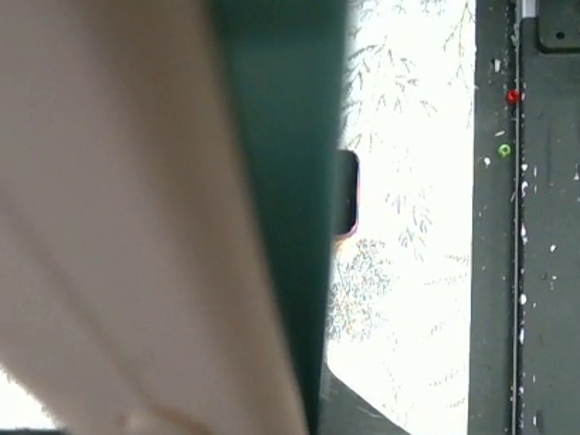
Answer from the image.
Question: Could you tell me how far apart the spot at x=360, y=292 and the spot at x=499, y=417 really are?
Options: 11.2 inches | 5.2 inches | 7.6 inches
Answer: 5.2 inches

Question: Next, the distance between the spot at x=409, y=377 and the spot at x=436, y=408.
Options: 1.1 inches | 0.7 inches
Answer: 1.1 inches

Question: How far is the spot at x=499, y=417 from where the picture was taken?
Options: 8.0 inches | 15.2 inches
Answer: 15.2 inches

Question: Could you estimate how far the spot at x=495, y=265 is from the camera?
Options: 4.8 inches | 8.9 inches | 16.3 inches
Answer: 16.3 inches

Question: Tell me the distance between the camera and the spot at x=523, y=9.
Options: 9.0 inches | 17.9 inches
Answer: 17.9 inches

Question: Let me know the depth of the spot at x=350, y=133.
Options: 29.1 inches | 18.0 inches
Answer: 18.0 inches

